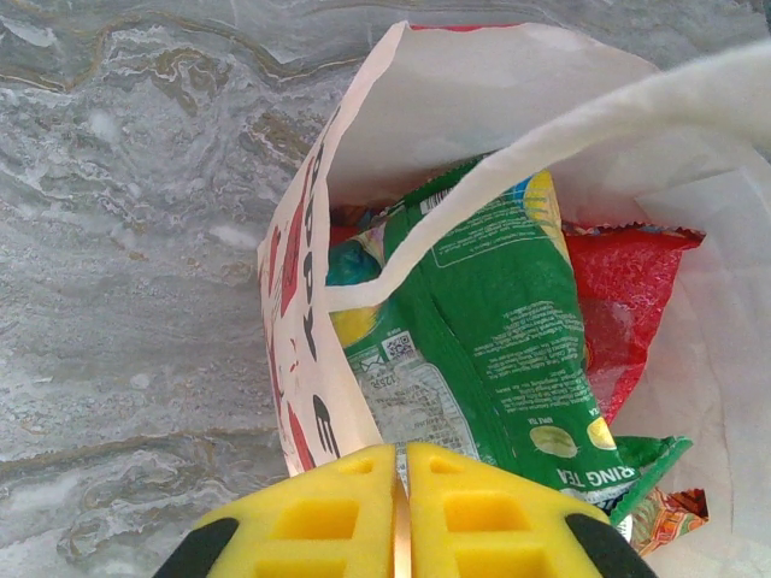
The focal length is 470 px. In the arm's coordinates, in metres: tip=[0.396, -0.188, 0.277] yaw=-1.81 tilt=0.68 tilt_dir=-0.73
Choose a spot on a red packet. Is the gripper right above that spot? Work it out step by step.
Red packet: pixel (624, 265)
Spot straight below the gripper: (268, 386)
Gap right in the image ≈ 0.113 m
Gap up in the image ≈ 0.057 m
Image right, in the arm's axes = (cos(yaw), sin(yaw)) = (cos(-1.81), sin(-1.81)) = (-0.237, -0.972)
Image up, in the arm's axes = (-sin(yaw), cos(yaw)) = (0.972, -0.237)
Move = gap right × image right + gap up × image up = 0.113 × (-0.237, -0.972) + 0.057 × (0.972, -0.237) = (0.029, -0.123) m
Goal = tip + move = (0.396, -0.188) + (0.029, -0.123) = (0.425, -0.311) m
Length of the move = √(0.029² + (-0.123)²) = 0.126 m
Lined up (within 0.02 m)? 0.126 ≥ 0.02, so no
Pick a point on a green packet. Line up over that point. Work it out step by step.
Green packet: pixel (466, 361)
Spot straight below the gripper: (268, 386)
Gap right in the image ≈ 0.051 m
Gap up in the image ≈ 0.021 m
Image right, in the arm's axes = (cos(yaw), sin(yaw)) = (cos(-1.81), sin(-1.81)) = (-0.237, -0.972)
Image up, in the arm's axes = (-sin(yaw), cos(yaw)) = (0.972, -0.237)
Move = gap right × image right + gap up × image up = 0.051 × (-0.237, -0.972) + 0.021 × (0.972, -0.237) = (0.008, -0.055) m
Goal = tip + move = (0.396, -0.188) + (0.008, -0.055) = (0.404, -0.243) m
Length of the move = √(0.008² + (-0.055)²) = 0.056 m
Lined up before moving (within 0.02 m)? 0.056 ≥ 0.02, so no
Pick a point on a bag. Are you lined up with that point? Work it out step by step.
Bag: pixel (437, 99)
Spot straight below the gripper: (268, 386)
Gap right in the image ≈ 0.028 m
Gap up in the image ≈ 0.104 m
Image right, in the arm's axes = (cos(yaw), sin(yaw)) = (cos(-1.81), sin(-1.81)) = (-0.237, -0.972)
Image up, in the arm's axes = (-sin(yaw), cos(yaw)) = (0.972, -0.237)
Move = gap right × image right + gap up × image up = 0.028 × (-0.237, -0.972) + 0.104 × (0.972, -0.237) = (0.094, -0.052) m
Goal = tip + move = (0.396, -0.188) + (0.094, -0.052) = (0.490, -0.240) m
Length of the move = √(0.094² + (-0.052)²) = 0.107 m
Lined up (within 0.02 m)? 0.107 ≥ 0.02, so no
